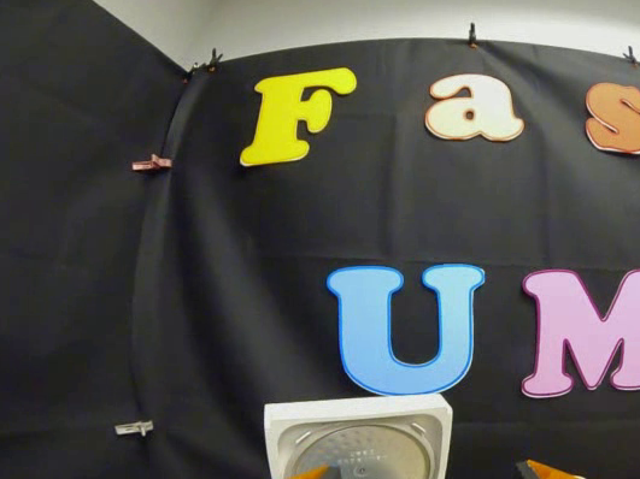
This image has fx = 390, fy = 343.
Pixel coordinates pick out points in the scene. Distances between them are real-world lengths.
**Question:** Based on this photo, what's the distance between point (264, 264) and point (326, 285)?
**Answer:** 0.156 m.

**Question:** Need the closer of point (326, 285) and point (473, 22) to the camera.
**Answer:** Point (326, 285).

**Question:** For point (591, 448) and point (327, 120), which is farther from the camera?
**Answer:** Point (327, 120).

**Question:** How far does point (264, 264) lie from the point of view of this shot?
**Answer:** 0.865 m.

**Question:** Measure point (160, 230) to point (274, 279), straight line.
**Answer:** 0.369 m.

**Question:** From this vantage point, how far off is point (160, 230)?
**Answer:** 0.968 m.

